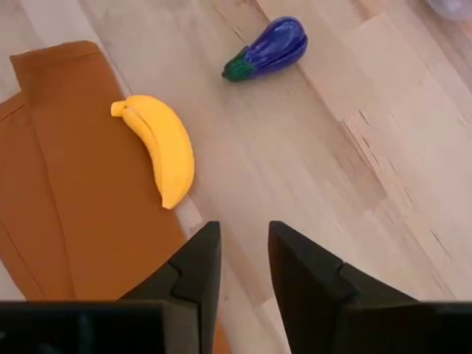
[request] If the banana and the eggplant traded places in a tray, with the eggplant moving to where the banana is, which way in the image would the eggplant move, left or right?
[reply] Left.
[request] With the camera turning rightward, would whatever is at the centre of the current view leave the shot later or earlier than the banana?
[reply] Later.
